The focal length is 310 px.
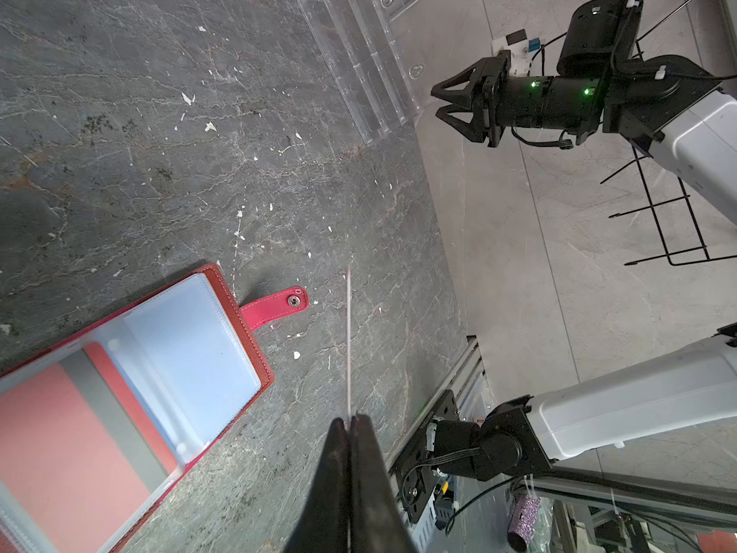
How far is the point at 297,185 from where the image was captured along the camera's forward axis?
329mm

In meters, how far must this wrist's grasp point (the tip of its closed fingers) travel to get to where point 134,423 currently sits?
0.15

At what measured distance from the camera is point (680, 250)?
524mm

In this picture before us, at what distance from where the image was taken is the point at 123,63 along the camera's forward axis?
203 millimetres

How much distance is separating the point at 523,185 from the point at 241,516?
26.00 inches

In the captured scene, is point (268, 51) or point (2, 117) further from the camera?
point (268, 51)

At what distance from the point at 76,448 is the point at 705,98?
548 mm

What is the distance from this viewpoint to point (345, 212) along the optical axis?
39.4cm

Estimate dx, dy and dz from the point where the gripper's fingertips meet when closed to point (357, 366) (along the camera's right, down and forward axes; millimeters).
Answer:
(-7, 48, 264)

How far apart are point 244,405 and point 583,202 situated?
25.21 inches

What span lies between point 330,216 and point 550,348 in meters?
0.54

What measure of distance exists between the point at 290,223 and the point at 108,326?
174 mm

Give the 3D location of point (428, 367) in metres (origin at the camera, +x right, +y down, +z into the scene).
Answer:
(0.095, 0.135, 0.508)

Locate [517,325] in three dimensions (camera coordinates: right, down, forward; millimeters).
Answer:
(315, 94, 680)

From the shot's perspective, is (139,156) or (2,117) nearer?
(2,117)

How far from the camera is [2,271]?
0.472 feet

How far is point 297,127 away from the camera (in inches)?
13.59

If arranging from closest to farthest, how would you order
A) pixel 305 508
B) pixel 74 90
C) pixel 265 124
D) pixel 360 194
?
pixel 305 508, pixel 74 90, pixel 265 124, pixel 360 194

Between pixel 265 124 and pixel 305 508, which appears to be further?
pixel 265 124

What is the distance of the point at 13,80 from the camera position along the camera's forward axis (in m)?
0.15

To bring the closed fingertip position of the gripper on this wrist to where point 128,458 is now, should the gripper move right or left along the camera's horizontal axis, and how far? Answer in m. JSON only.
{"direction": "left", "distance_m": 0.128}

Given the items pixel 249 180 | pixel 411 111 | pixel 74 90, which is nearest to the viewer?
pixel 74 90

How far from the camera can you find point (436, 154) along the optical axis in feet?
2.31

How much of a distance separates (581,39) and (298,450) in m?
0.51

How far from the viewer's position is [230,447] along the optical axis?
0.743ft

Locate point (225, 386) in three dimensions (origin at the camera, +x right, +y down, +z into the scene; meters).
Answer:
(-0.103, 0.074, 0.221)

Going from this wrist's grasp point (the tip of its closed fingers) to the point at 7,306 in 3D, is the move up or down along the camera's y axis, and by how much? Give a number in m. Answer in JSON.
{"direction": "up", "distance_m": 0.033}
